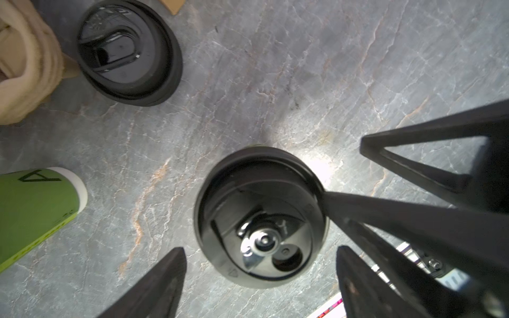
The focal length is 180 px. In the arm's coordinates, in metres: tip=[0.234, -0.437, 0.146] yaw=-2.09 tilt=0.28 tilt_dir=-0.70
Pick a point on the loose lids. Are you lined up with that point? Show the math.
Loose lids: at (129, 52)
Where the gripper would land: (255, 249)
Offset right in the image ≈ -0.110 m
Offset up in the image ≈ 0.125 m
Image right, in the arm's axes = (cos(yaw), sin(yaw)) = (cos(-2.09), sin(-2.09)) = (-0.496, -0.868)
Image up, in the arm's axes = (-sin(yaw), cos(yaw)) = (0.868, -0.496)
Move = offset right × image right + offset up × image up = -0.110 × (-0.496, -0.868) + 0.125 × (0.868, -0.496) = (0.163, 0.033) m
Target = tip + move = (0.234, -0.437) + (0.163, 0.033) = (0.397, -0.404) m
Distance to move = √(0.163² + 0.033²) = 0.166 m
Lined up (within 0.02 m)? 0.166 ≥ 0.02, so no
